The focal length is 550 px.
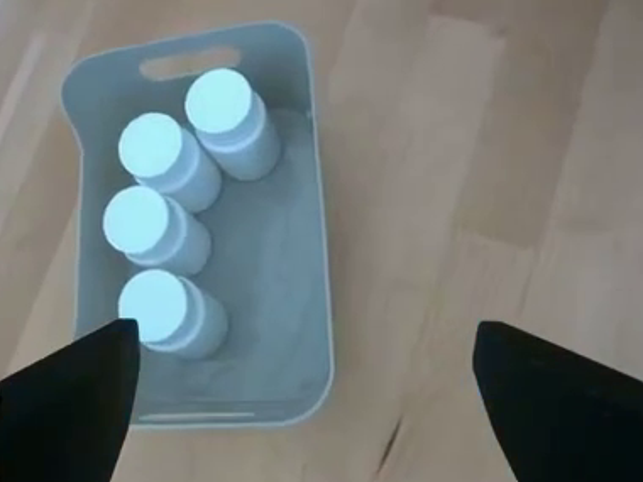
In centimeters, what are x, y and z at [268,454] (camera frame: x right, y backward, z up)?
(-3.1, -30.3, -11.9)

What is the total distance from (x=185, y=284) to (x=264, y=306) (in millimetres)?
74

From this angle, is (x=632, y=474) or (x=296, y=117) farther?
(x=296, y=117)

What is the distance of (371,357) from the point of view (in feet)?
1.018

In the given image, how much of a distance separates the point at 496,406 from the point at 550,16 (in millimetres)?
313

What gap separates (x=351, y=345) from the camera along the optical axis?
1.026 ft

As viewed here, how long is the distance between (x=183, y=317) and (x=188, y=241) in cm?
5.4

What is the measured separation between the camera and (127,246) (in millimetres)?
264

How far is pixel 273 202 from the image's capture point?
338 millimetres

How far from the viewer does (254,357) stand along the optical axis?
316 mm

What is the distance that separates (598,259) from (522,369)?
24.4 centimetres

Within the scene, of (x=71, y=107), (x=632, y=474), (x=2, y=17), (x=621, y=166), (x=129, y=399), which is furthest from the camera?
(x=2, y=17)

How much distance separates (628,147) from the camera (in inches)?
12.75

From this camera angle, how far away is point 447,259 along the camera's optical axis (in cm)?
31.9

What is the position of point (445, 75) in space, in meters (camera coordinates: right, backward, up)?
(0.073, -0.347, 0.100)

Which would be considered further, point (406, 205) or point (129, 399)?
point (406, 205)

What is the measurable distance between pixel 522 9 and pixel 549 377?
321 millimetres

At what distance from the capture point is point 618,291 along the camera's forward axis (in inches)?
12.06

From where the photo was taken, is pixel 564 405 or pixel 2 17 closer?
pixel 564 405

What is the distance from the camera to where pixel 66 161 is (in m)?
0.364

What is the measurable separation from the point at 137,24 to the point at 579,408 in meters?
0.392

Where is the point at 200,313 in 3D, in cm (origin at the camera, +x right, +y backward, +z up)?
(-6.1, -26.9, -3.7)

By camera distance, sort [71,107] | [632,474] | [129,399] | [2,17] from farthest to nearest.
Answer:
[2,17], [71,107], [129,399], [632,474]
